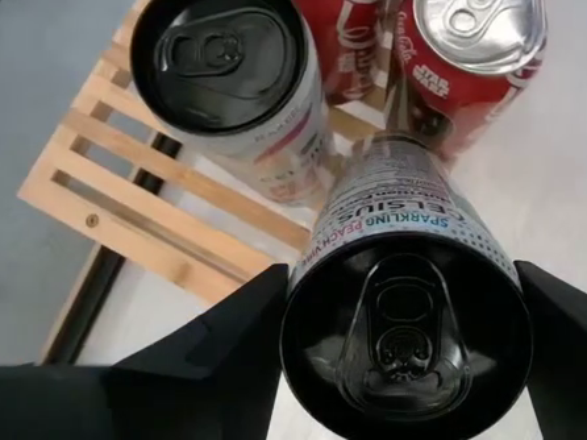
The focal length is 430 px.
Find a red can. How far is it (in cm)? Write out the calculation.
Position in the image: (470, 17)
Edge pixels: (394, 52), (537, 69)
Apparent size = √((537 − 394)² + (69 − 52)²) = 144 px
Actual size ≈ 5.7 cm
Distance from the camera = focal length × actual size / apparent size = 430 × 5.7 / 144 = 17.0 cm
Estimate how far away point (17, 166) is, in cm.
131.5
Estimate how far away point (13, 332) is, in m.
1.230
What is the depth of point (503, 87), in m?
0.164
